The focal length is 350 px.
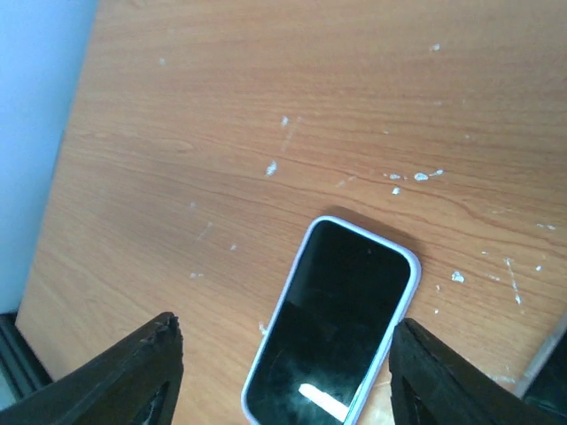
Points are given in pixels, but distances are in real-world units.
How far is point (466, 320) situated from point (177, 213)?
25.7cm

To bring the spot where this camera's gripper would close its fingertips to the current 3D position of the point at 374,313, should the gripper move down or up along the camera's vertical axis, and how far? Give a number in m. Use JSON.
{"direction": "down", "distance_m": 0.026}

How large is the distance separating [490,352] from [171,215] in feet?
0.92

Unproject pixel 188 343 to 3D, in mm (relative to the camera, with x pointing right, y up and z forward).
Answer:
(-83, -116, 302)

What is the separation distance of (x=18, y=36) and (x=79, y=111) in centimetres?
15.2

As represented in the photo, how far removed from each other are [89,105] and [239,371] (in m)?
0.43

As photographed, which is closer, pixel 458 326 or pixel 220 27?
pixel 458 326

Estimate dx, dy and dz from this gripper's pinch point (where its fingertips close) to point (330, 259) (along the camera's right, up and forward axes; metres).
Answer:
(0.028, 0.002, 0.122)

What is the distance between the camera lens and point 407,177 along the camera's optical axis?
0.21 meters

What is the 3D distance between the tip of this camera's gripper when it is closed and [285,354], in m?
0.15

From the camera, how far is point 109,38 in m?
0.48

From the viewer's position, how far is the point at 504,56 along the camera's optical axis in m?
0.18

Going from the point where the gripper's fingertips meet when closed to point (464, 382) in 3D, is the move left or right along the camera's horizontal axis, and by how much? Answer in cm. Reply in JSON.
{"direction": "right", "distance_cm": 3.1}

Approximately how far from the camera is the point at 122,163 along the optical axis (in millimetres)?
409

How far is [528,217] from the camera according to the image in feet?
0.56

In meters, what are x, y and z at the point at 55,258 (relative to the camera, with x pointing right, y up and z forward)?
(-0.323, -0.067, 0.486)

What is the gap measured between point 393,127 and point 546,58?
81 millimetres

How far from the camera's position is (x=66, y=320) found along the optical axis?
1.453 ft

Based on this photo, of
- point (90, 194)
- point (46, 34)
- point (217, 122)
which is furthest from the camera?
point (46, 34)

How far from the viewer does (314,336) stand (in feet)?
0.71

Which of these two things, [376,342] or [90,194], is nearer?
[376,342]

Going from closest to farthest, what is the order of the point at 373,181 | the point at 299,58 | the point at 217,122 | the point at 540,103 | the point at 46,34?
the point at 540,103, the point at 373,181, the point at 299,58, the point at 217,122, the point at 46,34

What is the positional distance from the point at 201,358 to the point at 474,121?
0.27 meters

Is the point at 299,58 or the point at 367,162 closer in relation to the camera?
the point at 367,162

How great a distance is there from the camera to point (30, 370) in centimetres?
47.9

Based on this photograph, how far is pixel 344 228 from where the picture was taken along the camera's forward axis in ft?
0.70

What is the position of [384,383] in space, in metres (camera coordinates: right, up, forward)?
(0.058, -0.100, 0.199)
